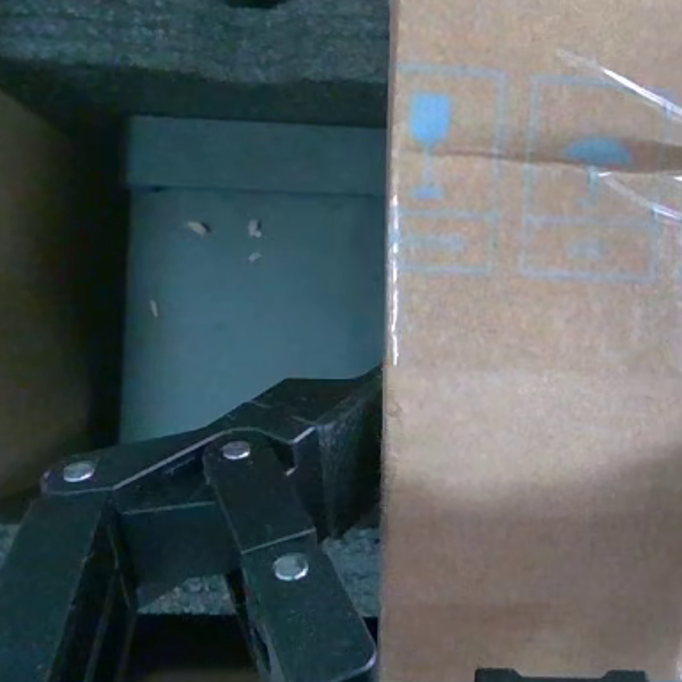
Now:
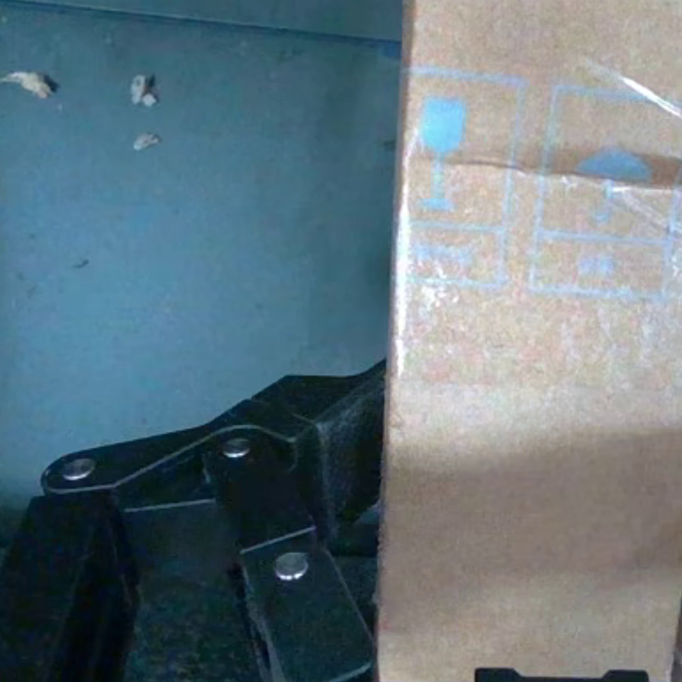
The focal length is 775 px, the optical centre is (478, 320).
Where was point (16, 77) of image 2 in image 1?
[188, 224]
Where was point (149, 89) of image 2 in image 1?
[258, 227]
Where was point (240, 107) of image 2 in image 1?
[308, 235]
